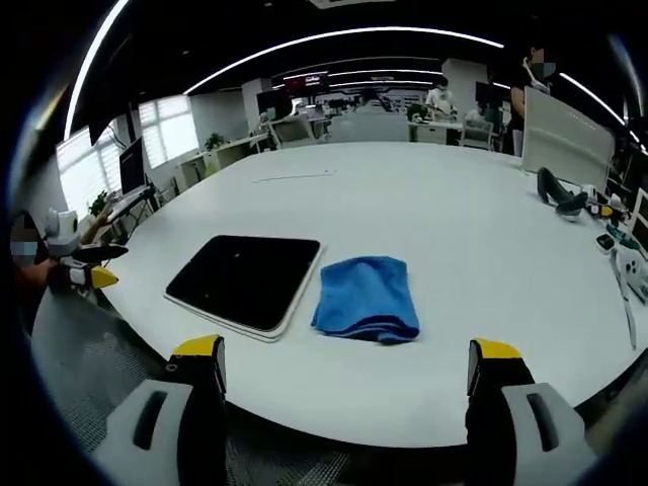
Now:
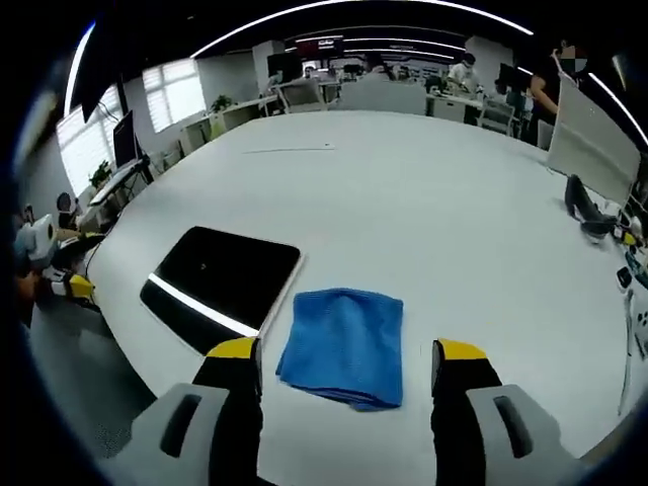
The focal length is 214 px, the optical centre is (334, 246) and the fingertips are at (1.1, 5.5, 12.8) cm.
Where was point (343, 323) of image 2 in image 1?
[362, 280]
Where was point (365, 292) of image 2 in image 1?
[377, 257]
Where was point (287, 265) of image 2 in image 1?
[309, 254]
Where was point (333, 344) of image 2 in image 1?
[357, 296]
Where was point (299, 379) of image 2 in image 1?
[331, 325]
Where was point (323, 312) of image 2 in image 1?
[346, 276]
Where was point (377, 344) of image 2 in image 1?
[391, 290]
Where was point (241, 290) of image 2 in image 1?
[271, 273]
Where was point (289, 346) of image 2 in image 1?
[321, 303]
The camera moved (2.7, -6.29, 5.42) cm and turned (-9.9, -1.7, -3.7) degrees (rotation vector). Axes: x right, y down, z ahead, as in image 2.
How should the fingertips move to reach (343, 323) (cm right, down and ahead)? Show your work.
Match in image 1: (362, 280)
Lens distortion: small
With the camera's turn undone = (362, 280) rotated by (9.9, 1.7, 3.7) degrees = (367, 245)
Parallax in y = 245 - 323 = -78 px
Pixels from centre = 245 - 246 = -1 px
Depth = (focal length × move down - pixels from centre × move ahead) / parallax = (214 × (-6.29) - (-1) × 5.42) / (-78) = (-1346.06 - (-5.42)) / (-78) = -1340.64 / (-78) = 17.2 cm
Right of the camera ≈ 0.7 cm
Down from the camera ≈ 6.6 cm
From the fingertips = (right, down, depth) - fingertips = (0.7, 6.6, 17.2) - (1.1, 5.5, 12.8) = (-0.4, 1.1, 4.4) cm
Between the fingers? no
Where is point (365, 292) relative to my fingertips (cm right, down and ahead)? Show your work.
Match in image 1: (377, 257)
Lens distortion: small
With the camera's turn undone = (377, 257) rotated by (9.9, 1.7, 3.7) degrees = (384, 223)
Parallax in y = 223 - 292 = -69 px
Pixels from centre = 223 - 246 = -23 px
Depth = (focal length × move down - pixels from centre × move ahead) / parallax = (214 × (-6.29) - (-23) × 5.42) / (-69) = (-1346.06 - (-124.66)) / (-69) = -1221.4 / (-69) = 17.7 cm
Right of the camera = (x - centre x) × depth / focal length = (365 - 334) × 17.7 / 214 = 2.6 cm
Down from the camera = (y - centre y) × depth / focal length = (292 - 246) × 17.7 / 214 = 3.8 cm
From the fingertips = (right, down, depth) - fingertips = (2.6, 3.8, 17.7) - (1.1, 5.5, 12.8) = (1.5, -1.7, 4.9) cm
Between the fingers? no
